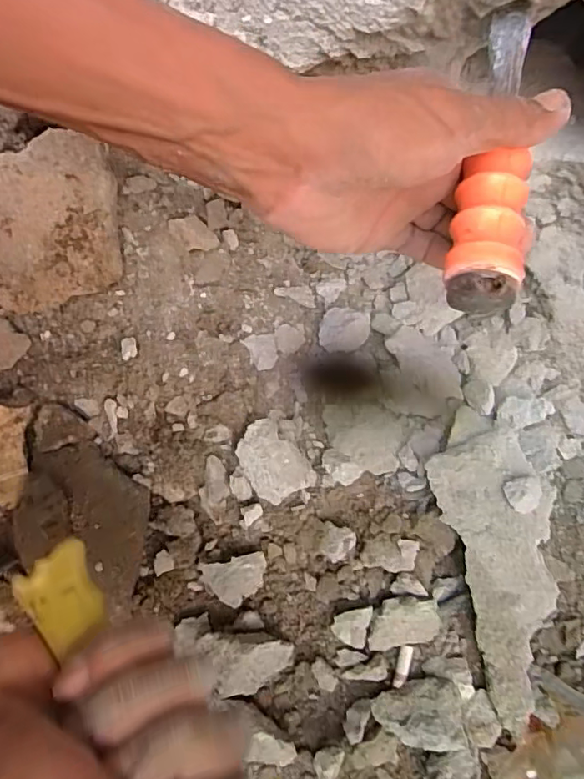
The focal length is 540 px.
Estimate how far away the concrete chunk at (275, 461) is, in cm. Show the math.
Edge pixels: (255, 421), (289, 497)
True size ≈ 5.5 cm
Apparent size = √((289 − 255)² + (497 − 421)²) = 83 px
Depth = focal length × true size / apparent size = 540 × 5.5 / 83 = 35.8 cm
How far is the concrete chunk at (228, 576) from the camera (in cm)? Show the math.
Edge pixels: (199, 579), (266, 565)
True size ≈ 4.3 cm
Apparent size = √((266 − 199)² + (579 − 565)²) = 68 px
Depth = focal length × true size / apparent size = 540 × 4.3 / 68 = 34.1 cm
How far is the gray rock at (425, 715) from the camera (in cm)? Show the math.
Edge pixels: (372, 714), (463, 714)
True size ≈ 5.6 cm
Apparent size = 463 − 372 = 91 px
Depth = focal length × true size / apparent size = 540 × 5.6 / 91 = 33.2 cm
